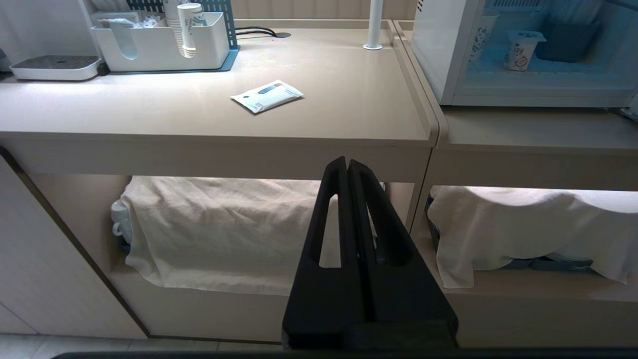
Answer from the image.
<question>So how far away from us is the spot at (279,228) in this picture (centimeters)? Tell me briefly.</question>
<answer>The depth of the spot at (279,228) is 86.9 cm.</answer>
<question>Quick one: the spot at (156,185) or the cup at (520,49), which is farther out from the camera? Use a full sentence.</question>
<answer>Seen from the camera, of the cup at (520,49) and the spot at (156,185) the further one is the spot at (156,185).</answer>
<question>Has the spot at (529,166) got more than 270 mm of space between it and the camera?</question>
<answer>Yep.</answer>
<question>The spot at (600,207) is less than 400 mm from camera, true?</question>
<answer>Nope.</answer>
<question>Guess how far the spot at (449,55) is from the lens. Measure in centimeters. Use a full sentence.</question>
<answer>The spot at (449,55) lies at roughly 56.5 cm from the camera.</answer>
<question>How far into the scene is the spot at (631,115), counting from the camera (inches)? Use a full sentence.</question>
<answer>The camera is separated from the spot at (631,115) by 23.1 in.</answer>
